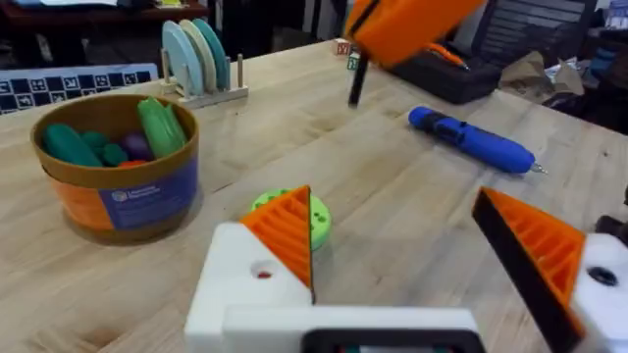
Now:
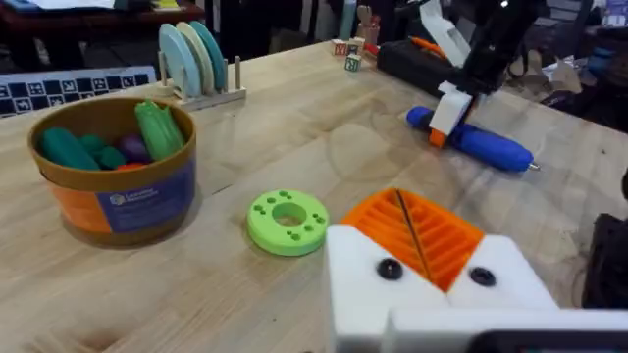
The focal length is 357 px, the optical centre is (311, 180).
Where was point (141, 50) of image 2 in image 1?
[144, 47]
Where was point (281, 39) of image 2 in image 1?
[283, 38]
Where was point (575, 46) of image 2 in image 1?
[578, 48]
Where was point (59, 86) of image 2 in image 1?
[61, 83]
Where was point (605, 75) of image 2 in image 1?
[608, 77]
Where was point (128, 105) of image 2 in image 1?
[130, 102]
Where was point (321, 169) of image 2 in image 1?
[322, 168]
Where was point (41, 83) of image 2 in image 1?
[43, 80]
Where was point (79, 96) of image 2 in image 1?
[81, 93]
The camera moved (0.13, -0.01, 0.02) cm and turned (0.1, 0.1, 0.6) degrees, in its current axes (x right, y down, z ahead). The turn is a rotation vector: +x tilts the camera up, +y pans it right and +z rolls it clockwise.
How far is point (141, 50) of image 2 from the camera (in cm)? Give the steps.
Match in image 1: (144, 47)
Lens distortion: small
Corrected for the turn = (144, 47) rotated by (-0.1, -0.1, -0.6) degrees = (142, 49)
Parallax in x = 142 - 141 = 1 px, too small to triangulate
Depth by eye ≈ 145.9 cm
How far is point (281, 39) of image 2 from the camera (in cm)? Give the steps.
Match in image 1: (283, 38)
Lens distortion: small
Corrected for the turn = (283, 38) rotated by (-0.1, -0.1, -0.6) degrees = (281, 39)
Parallax in x = 281 - 281 = 0 px, too small to triangulate
Depth by eye ≈ 244.9 cm
